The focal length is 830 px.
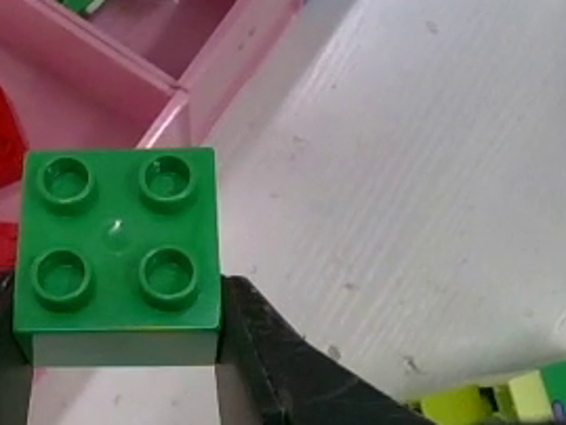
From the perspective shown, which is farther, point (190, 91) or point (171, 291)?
point (190, 91)

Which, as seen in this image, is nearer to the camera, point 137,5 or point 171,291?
point 171,291

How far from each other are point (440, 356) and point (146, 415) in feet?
0.348

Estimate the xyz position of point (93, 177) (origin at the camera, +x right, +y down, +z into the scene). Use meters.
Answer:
(-0.031, -0.006, 0.132)

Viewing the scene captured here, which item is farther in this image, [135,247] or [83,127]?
[83,127]

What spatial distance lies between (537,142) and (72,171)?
226 millimetres

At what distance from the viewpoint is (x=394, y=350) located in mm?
302

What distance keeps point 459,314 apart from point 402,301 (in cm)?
2.0

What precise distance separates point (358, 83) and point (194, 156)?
7.56 inches

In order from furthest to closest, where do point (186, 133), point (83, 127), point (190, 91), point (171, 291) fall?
point (83, 127) → point (186, 133) → point (190, 91) → point (171, 291)

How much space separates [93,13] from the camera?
31.5 cm

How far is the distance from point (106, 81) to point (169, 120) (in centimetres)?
4.7

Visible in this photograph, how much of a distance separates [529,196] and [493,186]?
1.3 centimetres

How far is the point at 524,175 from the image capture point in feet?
1.044

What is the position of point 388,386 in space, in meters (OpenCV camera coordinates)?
(0.036, 0.061, 0.299)

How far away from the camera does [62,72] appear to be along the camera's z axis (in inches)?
11.55

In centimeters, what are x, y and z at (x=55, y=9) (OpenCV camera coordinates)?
(-6.9, -6.2, 24.2)

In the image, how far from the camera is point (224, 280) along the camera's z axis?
0.447 ft

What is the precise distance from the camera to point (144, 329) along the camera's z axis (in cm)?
12.7

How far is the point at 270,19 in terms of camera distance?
0.942 ft

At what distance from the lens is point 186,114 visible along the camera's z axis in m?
0.248

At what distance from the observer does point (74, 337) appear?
12.7cm

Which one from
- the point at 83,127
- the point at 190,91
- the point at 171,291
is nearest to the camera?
the point at 171,291
